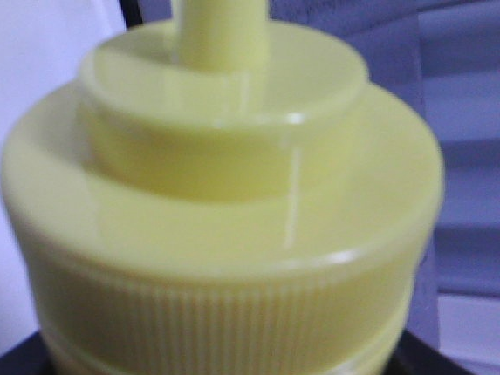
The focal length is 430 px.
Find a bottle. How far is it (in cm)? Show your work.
Location: (222, 200)
Endpoints: (8, 209), (437, 209)
Apparent size = 437 - 8 = 429 px
Physical size: about 6.5 cm
Distance = focal length * physical size / apparent size = 430 * 6.5 / 429 = 6.5 cm
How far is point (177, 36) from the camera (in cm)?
6.8
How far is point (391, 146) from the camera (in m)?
0.075
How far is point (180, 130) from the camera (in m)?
0.057
